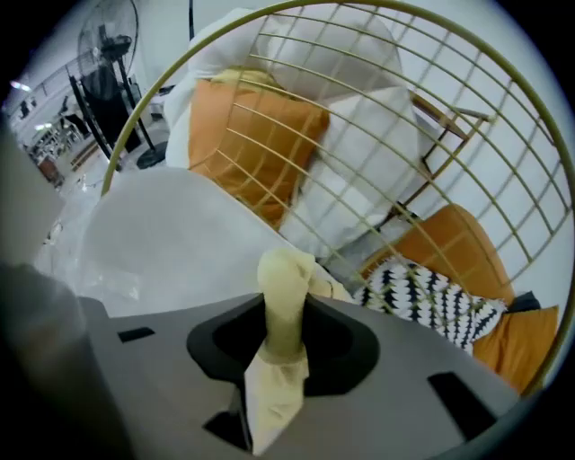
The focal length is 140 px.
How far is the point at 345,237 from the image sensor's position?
16.33 inches

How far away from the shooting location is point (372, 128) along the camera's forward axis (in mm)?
193

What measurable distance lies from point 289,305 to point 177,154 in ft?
2.099

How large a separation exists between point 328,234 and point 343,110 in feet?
1.125

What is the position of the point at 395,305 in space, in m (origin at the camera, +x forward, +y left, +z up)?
(0.230, -0.237, -0.168)

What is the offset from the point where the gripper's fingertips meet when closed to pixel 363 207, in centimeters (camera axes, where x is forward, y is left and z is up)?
(22.5, -20.6, 11.2)

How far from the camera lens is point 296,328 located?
0.089m

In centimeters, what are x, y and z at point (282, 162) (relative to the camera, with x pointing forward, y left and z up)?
(34.5, 1.6, 18.2)

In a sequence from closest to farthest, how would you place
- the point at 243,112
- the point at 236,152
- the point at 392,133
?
the point at 392,133 → the point at 243,112 → the point at 236,152

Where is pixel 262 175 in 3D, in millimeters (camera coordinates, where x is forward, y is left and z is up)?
(366, 73, 152)

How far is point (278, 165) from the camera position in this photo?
35.1cm

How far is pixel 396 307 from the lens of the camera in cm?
22.5

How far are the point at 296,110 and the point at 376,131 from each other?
17.1 cm

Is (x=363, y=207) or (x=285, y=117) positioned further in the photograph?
(x=363, y=207)

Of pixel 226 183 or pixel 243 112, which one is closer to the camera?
pixel 243 112

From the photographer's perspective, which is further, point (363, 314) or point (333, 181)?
point (333, 181)

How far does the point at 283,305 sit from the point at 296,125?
336 millimetres

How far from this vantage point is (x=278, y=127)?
0.871ft

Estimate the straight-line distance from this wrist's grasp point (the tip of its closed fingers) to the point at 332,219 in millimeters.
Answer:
339

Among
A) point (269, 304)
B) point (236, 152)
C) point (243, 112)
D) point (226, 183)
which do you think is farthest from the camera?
point (226, 183)

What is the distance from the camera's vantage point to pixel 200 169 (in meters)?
0.352

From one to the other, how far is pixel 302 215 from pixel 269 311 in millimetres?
422

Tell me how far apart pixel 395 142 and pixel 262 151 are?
29.4 centimetres

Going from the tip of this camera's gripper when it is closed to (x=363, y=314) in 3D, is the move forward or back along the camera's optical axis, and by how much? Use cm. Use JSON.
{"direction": "back", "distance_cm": 4.1}

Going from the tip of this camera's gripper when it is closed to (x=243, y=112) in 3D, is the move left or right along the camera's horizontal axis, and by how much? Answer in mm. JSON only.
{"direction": "left", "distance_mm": 93}

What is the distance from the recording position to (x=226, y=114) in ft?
0.798

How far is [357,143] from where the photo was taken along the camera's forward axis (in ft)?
0.779
